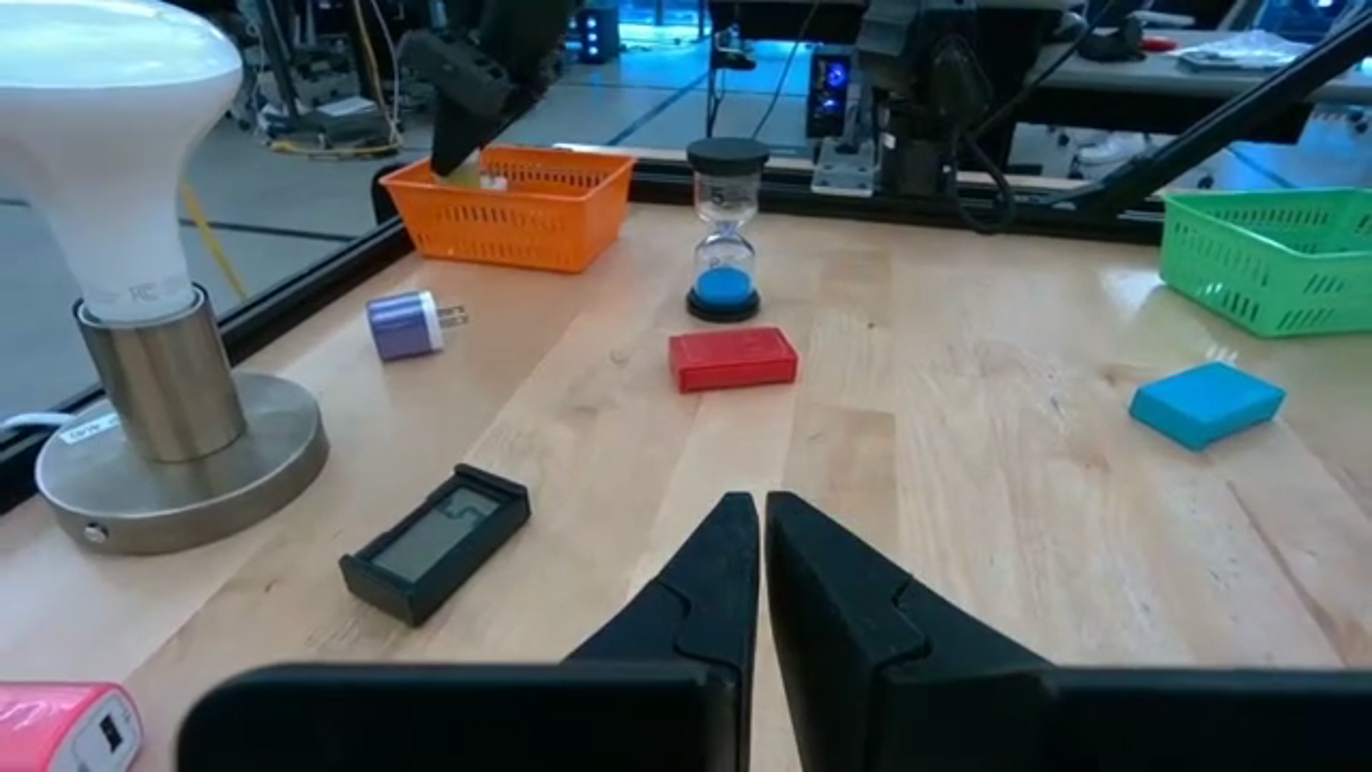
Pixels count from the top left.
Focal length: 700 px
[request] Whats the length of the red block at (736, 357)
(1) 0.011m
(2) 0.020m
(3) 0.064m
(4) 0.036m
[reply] (3) 0.064m
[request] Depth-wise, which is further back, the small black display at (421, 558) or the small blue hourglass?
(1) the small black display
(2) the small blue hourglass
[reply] (2) the small blue hourglass
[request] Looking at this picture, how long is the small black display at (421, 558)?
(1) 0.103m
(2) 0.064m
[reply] (2) 0.064m
